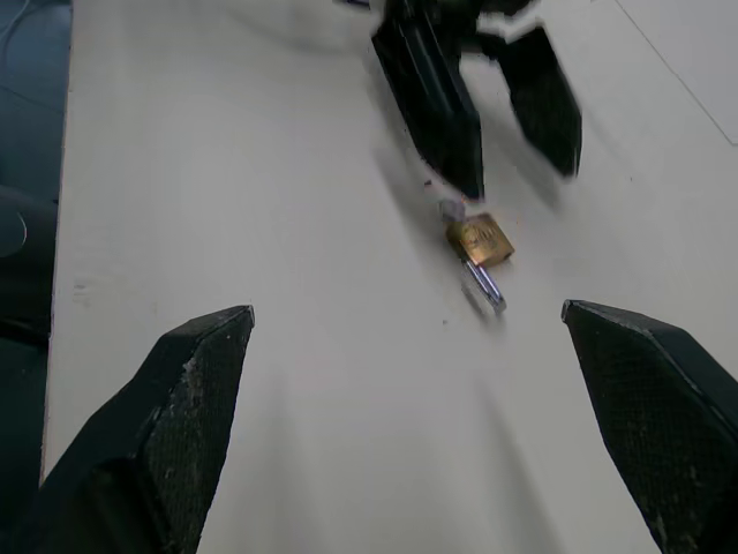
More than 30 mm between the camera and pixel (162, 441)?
yes
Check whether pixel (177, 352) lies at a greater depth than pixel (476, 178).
no
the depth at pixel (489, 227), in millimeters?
roughly 228 mm
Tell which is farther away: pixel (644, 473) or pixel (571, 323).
pixel (571, 323)
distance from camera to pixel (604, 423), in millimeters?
roughly 89 mm
